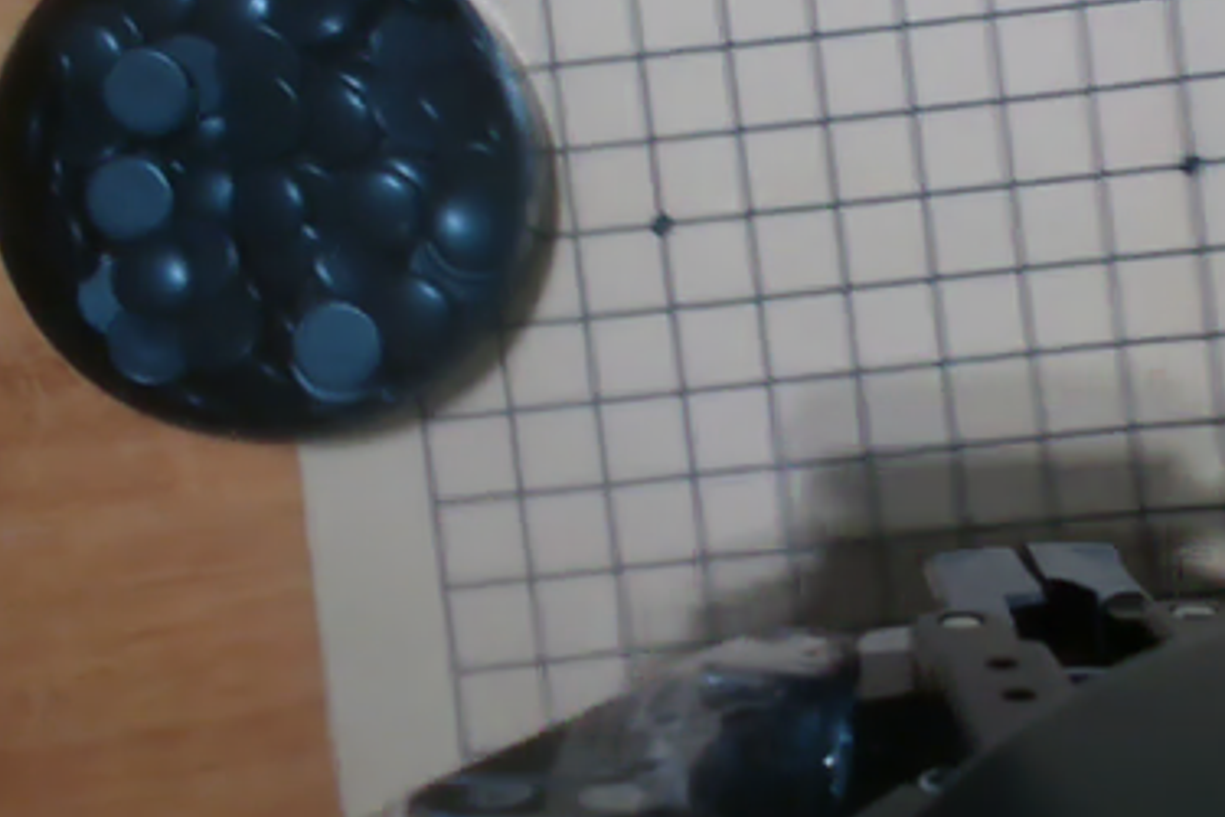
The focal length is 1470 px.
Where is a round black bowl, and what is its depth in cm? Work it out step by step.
Pixel: (272, 165)
Opposite edges: (17, 285), (507, 52)
Size in the image = √((507 − 17)² + (285 − 52)²) = 543 px
Real size ≈ 13.2 cm
Depth = focal length × real size / size in the image = 1470 × 13.2 / 543 = 35.7 cm
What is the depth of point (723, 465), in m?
0.40
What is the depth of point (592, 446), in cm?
40.0
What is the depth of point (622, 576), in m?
0.40
